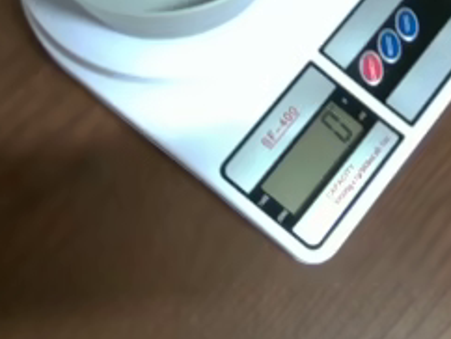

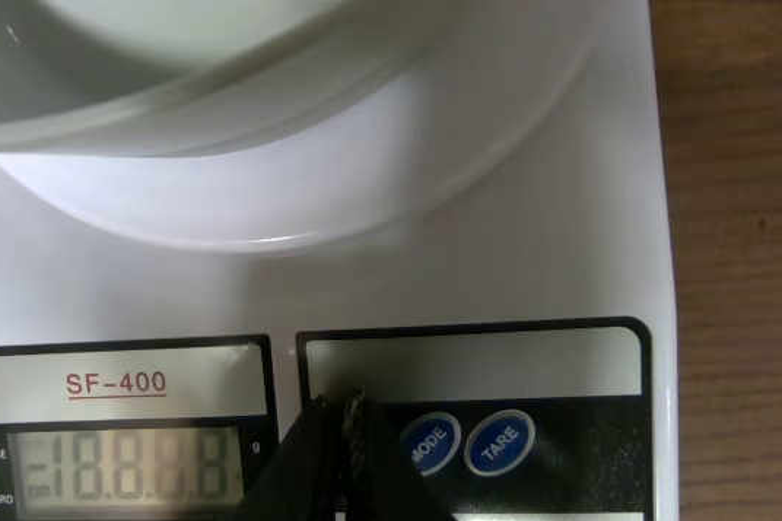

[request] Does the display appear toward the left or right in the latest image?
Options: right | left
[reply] left
